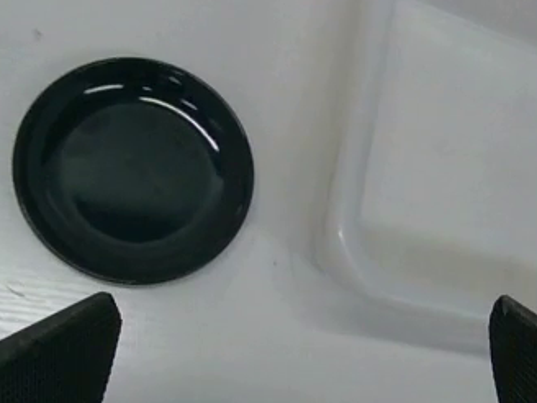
Q: Quick check: is the black plate near (131, 154) narrow enough for fingers that open to 29cm?
a: No b: Yes
A: b
Q: Would moving the black plate near (131, 154) left or right bring it to the horizontal centre of the image?
a: right b: left
A: a
